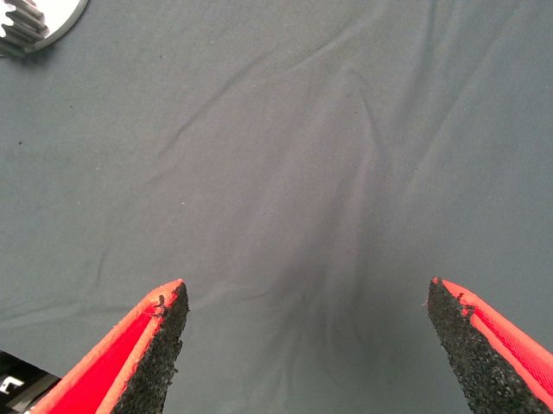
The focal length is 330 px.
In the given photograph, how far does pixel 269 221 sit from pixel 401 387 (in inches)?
6.80

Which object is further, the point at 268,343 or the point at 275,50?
the point at 268,343

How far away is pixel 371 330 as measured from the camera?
0.849ft

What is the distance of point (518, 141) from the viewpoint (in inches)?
9.48

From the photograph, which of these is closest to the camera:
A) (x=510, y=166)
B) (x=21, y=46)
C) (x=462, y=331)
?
(x=462, y=331)

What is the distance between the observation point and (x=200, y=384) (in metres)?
0.262

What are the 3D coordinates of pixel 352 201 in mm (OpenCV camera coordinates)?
(53, -9, 245)

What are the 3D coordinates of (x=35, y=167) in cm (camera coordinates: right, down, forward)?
(-17.3, -3.2, 23.4)

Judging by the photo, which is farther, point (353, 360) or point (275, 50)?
point (353, 360)

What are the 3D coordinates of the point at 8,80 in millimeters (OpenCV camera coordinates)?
(-186, -91, 226)

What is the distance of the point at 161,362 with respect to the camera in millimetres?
76

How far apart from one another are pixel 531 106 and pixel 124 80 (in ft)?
0.950

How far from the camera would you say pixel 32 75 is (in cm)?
22.6

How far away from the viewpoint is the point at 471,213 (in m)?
0.248

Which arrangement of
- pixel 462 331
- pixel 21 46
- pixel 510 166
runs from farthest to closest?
1. pixel 510 166
2. pixel 21 46
3. pixel 462 331

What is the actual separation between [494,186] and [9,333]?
0.382 meters

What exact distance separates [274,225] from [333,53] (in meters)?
0.128

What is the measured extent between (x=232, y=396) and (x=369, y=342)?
0.117 m

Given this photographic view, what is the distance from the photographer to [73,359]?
255 millimetres

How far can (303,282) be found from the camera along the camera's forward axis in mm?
252

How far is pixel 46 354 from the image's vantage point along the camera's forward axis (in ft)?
0.832

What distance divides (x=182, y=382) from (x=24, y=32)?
26.9 cm

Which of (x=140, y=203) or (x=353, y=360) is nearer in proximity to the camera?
(x=140, y=203)
